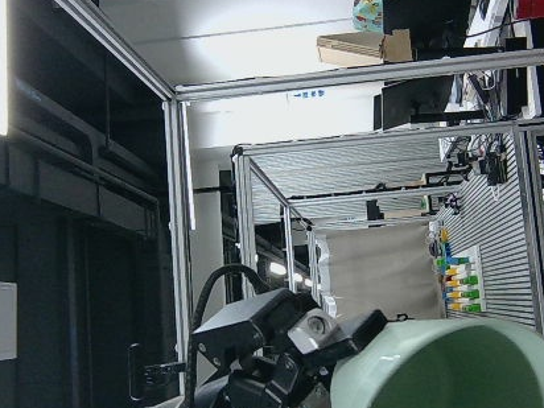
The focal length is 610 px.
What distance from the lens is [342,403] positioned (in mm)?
217

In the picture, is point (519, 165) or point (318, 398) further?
point (519, 165)

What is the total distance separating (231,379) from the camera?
30.8 cm

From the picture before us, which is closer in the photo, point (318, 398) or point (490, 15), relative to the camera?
point (318, 398)

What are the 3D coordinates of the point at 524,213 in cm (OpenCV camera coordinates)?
(80.9, 2.9, 190.1)

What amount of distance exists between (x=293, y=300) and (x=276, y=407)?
0.163 ft

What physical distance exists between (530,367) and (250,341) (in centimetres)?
11.9

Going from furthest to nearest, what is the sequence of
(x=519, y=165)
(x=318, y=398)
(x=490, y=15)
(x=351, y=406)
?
(x=490, y=15) → (x=519, y=165) → (x=318, y=398) → (x=351, y=406)

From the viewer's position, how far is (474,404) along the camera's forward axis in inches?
9.53

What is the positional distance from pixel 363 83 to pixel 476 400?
1.30 meters

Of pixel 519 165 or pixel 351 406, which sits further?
pixel 519 165

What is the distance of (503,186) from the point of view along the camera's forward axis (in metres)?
2.12

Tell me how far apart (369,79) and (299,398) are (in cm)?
127.2

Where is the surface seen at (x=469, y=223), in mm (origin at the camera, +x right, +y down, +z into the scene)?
(959, 95, 2903)

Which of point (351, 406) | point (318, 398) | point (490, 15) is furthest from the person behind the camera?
point (490, 15)

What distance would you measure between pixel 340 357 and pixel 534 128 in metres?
1.90

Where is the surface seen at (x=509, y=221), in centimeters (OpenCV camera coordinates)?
(83.8, 6.0, 210.1)

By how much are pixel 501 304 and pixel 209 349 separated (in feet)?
7.46

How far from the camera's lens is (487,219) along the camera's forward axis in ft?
8.06

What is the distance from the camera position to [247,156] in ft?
7.44

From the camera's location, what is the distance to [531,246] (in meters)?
1.88

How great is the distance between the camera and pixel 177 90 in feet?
5.21

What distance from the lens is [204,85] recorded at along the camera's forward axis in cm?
157.8
